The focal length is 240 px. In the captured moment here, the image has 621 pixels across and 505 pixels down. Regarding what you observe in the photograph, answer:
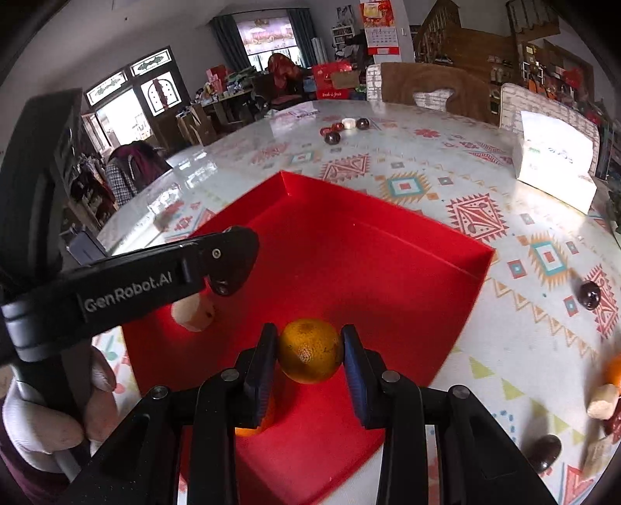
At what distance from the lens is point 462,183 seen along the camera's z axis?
23.5 cm

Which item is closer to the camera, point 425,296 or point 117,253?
point 425,296

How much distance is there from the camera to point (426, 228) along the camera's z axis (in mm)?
165

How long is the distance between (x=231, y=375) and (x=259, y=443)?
0.257 ft

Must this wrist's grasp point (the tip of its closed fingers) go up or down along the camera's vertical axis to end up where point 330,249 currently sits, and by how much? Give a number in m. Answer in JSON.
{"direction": "up", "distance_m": 0.053}

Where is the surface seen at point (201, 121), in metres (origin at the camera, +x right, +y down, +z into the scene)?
(-1.844, -2.571, 3.301)

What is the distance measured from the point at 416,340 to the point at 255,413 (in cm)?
11.3

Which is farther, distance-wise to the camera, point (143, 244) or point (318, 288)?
point (143, 244)

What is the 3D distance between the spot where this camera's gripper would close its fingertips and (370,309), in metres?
0.055

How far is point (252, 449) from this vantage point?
11.3 cm

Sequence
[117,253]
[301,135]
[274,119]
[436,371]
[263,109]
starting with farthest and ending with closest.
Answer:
[263,109] → [274,119] → [301,135] → [117,253] → [436,371]

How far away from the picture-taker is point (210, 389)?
0.225 ft

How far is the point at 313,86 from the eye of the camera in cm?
269.6

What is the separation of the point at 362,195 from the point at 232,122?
13.842 ft

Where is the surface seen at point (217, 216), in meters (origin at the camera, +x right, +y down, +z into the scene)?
(-0.093, -0.054, 0.231)

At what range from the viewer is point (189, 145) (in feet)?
12.889

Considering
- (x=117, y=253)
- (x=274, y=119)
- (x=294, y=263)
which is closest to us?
(x=294, y=263)

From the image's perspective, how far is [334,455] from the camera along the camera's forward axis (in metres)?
0.103

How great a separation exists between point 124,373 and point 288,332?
0.196 m

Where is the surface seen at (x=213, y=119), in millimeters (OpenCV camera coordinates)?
(-1680, -2698, 3462)

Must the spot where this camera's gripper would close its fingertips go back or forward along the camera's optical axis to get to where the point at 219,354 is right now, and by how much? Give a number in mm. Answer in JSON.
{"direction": "forward", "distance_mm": 33}

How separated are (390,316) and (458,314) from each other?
51 mm

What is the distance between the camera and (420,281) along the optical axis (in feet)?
0.541

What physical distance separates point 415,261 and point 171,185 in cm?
51.5

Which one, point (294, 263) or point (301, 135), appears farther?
point (301, 135)

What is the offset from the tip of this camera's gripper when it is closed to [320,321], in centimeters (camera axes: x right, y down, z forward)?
(0.6, -1.1, -1.6)

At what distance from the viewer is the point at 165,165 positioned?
1.075m
